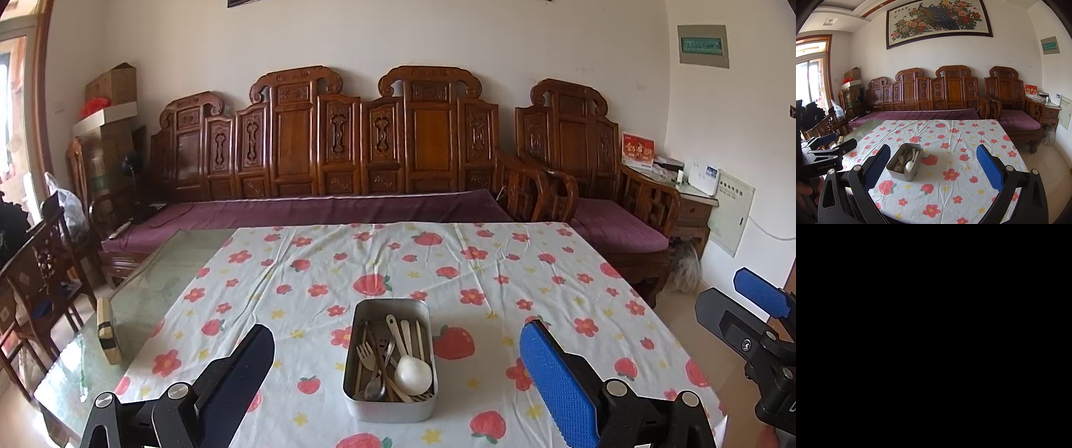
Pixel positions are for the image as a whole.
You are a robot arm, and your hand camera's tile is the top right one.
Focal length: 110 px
What's the range from the camera to the point at column 991, row 191?
approximately 27.8 centimetres
Tell me if the point at column 932, row 206 is farther away than the point at column 999, row 139.
no
What's the distance to the point at column 998, row 62 from the camera position?
approximately 124.0 centimetres
Which is nearer in depth, the point at column 936, row 62 or the point at column 966, row 167?
the point at column 966, row 167
